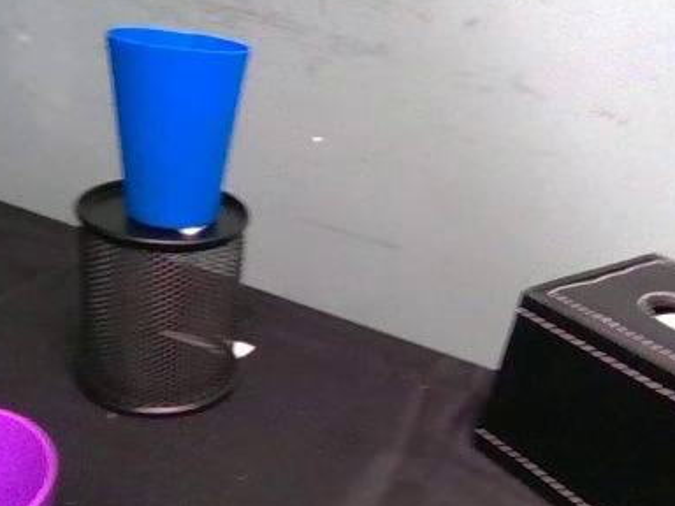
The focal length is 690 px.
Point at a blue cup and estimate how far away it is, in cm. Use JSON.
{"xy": [174, 79], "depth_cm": 28.5}
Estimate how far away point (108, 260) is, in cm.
31.8
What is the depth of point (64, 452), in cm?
32.2
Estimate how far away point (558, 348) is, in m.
0.314
